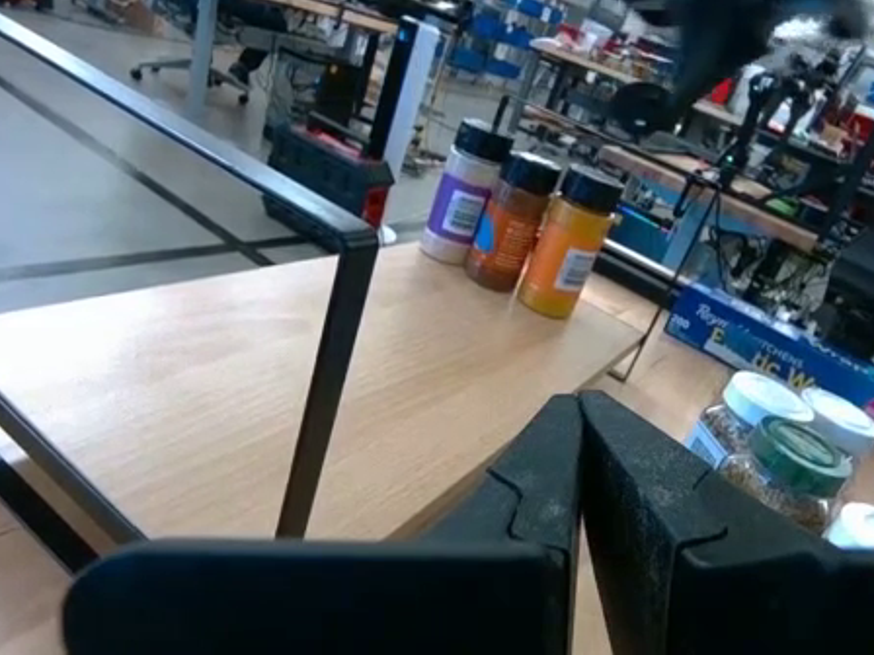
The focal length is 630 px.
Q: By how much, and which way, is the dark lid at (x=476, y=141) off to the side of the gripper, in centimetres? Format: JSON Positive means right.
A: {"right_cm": -4.0}
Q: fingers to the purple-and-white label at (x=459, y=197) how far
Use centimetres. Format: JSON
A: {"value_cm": 39.7}
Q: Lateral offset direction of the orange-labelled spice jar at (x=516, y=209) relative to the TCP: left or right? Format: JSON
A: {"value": "left"}
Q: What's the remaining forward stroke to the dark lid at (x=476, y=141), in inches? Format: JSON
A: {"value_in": 15.4}
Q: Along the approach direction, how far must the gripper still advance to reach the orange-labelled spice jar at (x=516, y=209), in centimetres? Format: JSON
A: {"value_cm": 37.2}
